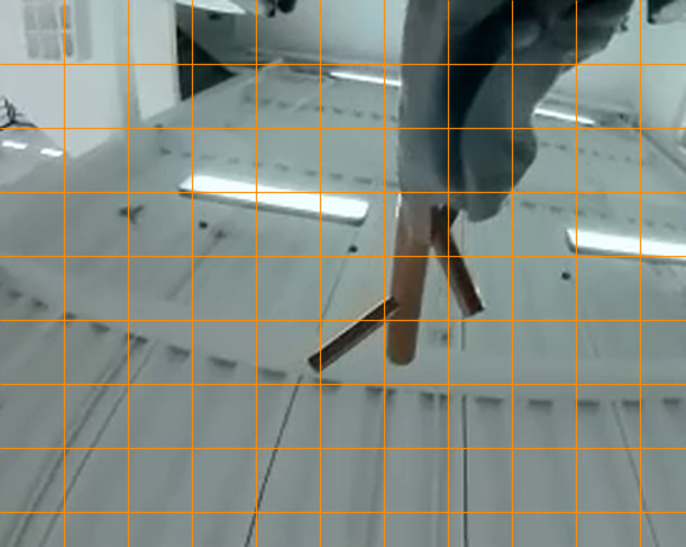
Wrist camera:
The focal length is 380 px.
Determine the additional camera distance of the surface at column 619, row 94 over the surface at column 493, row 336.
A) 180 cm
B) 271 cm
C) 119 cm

A)

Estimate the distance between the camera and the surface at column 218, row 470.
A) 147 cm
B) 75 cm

A)

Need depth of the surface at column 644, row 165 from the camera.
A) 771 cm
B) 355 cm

B)

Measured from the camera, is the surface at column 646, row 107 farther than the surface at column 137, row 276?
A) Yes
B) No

A)

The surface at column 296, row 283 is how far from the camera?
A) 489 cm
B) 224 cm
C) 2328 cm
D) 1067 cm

B)

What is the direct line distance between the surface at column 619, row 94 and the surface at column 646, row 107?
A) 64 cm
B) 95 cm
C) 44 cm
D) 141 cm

C)

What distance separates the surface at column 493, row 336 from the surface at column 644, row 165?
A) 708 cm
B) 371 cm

B)

